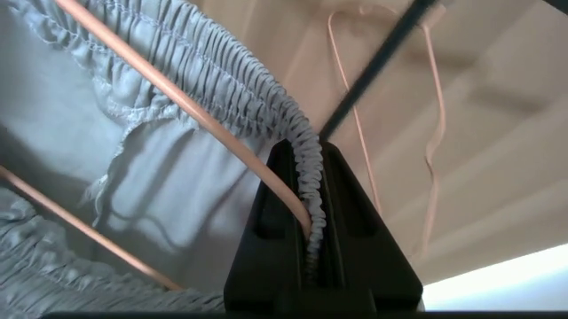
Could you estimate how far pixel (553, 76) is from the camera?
Approx. 504 mm
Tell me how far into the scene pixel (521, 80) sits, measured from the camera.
Approx. 519 mm
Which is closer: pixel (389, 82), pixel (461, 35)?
Pixel (461, 35)
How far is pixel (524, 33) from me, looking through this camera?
Approx. 455 mm
